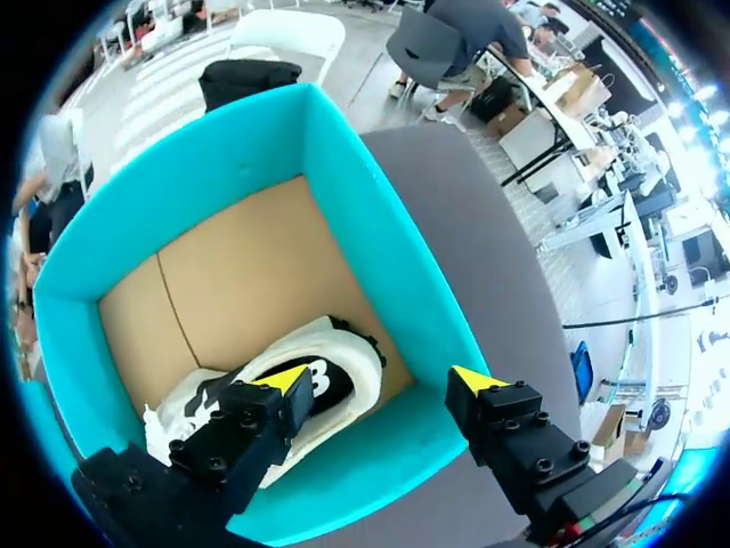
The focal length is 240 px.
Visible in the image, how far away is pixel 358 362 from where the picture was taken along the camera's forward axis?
0.433 feet

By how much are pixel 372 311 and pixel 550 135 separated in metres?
1.913

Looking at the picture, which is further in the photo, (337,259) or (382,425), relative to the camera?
(337,259)

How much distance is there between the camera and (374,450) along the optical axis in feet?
0.554

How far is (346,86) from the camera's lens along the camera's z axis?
1.280 metres

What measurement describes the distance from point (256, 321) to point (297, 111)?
206 mm

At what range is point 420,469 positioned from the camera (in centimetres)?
12.2

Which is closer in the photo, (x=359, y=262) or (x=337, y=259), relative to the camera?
(x=359, y=262)

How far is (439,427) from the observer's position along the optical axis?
159 mm

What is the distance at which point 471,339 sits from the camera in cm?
14.2

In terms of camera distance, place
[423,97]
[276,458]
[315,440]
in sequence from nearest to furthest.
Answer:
[276,458]
[315,440]
[423,97]

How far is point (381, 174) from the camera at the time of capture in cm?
14.0

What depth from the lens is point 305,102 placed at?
5.98 inches

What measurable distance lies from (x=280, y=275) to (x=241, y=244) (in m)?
0.058

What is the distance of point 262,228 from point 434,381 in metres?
0.241

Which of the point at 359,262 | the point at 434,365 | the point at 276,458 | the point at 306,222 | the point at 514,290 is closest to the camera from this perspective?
the point at 276,458

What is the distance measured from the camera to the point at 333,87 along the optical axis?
4.105ft

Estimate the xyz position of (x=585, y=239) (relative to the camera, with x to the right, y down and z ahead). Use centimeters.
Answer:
(220.0, -44.8, 185.5)

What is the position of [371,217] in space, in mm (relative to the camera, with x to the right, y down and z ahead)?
(-7, -45, 168)

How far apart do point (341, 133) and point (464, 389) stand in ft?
0.553

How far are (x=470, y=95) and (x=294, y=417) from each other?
161.8cm

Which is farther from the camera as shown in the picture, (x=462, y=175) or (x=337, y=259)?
(x=462, y=175)

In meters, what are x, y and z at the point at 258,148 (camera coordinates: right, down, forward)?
(-0.113, -0.122, 0.177)
